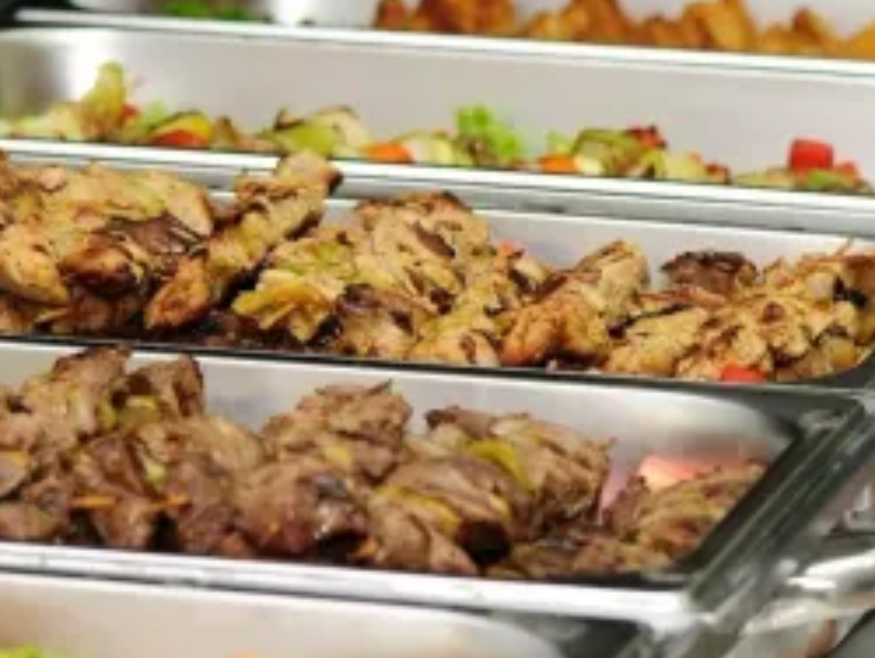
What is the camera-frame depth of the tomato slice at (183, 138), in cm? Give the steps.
Edges: (151, 138), (210, 139)
Actual size parallel to the image plane ≈ 4.4 cm
Size in pixels = sqrt((210 - 151)^2 + (139 - 138)^2) = 59 px
Focal length ≈ 4510 px
Depth = focal length * actual size / size in pixels = 4510 * 4.4 / 59 = 336.3 cm
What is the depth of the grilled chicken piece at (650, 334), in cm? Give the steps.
Edges: (600, 369), (715, 308)
Actual size parallel to the image plane ≈ 7.8 cm
Size in pixels = sqrt((715 - 600)^2 + (369 - 308)^2) = 130 px
Depth = focal length * actual size / size in pixels = 4510 * 7.8 / 130 = 270.6 cm
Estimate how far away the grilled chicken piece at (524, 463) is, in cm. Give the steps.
Edges: (425, 443), (600, 500)
Actual size parallel to the image plane ≈ 9.6 cm
Size in pixels = sqrt((600 - 425)^2 + (500 - 443)^2) = 184 px
Depth = focal length * actual size / size in pixels = 4510 * 9.6 / 184 = 235.3 cm
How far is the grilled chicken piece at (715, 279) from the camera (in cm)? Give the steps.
Edges: (661, 273), (758, 273)
Actual size parallel to the image plane ≈ 6.3 cm
Size in pixels = 758 - 661 = 97 px
Depth = focal length * actual size / size in pixels = 4510 * 6.3 / 97 = 292.9 cm
